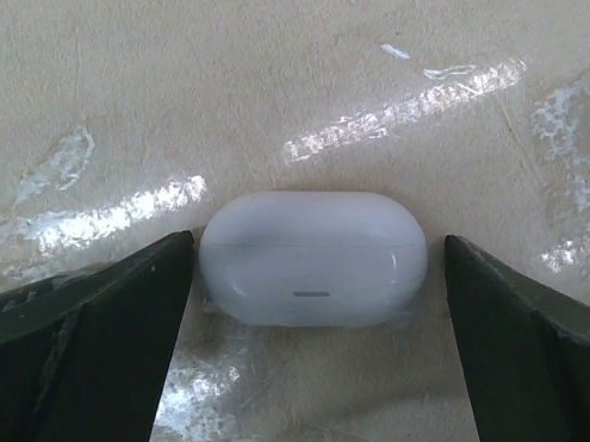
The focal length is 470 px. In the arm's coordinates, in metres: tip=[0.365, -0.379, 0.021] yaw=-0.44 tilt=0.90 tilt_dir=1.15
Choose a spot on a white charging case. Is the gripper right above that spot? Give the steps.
White charging case: at (289, 259)
Where the gripper would land: (316, 244)
Offset right in the image ≈ -0.007 m
Offset up in the image ≈ -0.002 m
Image right, in the arm's axes = (cos(yaw), sin(yaw)) = (cos(-0.44), sin(-0.44)) = (0.905, -0.426)
Image up, in the arm's axes = (-sin(yaw), cos(yaw)) = (0.426, 0.905)
Move = offset right × image right + offset up × image up = -0.007 × (0.905, -0.426) + (-0.002) × (0.426, 0.905) = (-0.007, 0.001) m
Target = tip + move = (0.365, -0.379) + (-0.007, 0.001) = (0.358, -0.378) m
Distance to move = √((-0.007)² + 0.001²) = 0.007 m
Lined up (within 0.02 m)? 0.007 < 0.02, so yes
